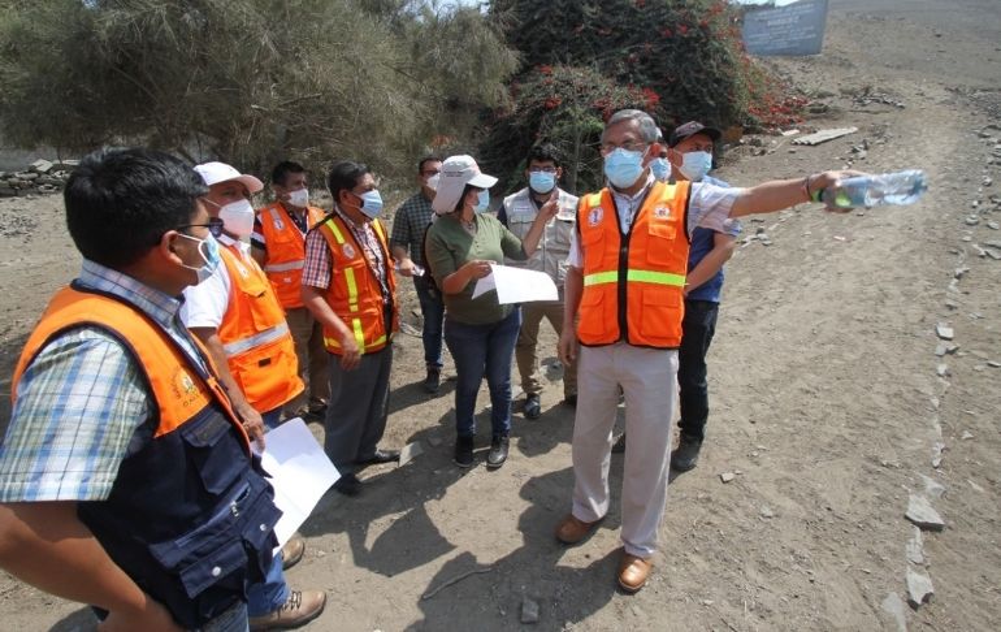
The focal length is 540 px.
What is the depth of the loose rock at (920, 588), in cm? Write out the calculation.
Opposite edges: (917, 571), (917, 607)
Actual size ≈ 17.1 cm
Apparent size = 607 − 571 = 36 px
Distance from the camera = focal length × actual size ÷ apparent size = 540 × 17.1 ÷ 36 = 256.5 cm
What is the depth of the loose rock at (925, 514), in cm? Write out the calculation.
Opposite edges: (907, 505), (945, 524)
Actual size ≈ 24.0 cm
Apparent size = √((945 − 907)² + (524 − 505)²) = 42 px
Distance from the camera = focal length × actual size ÷ apparent size = 540 × 24.0 ÷ 42 = 308.6 cm
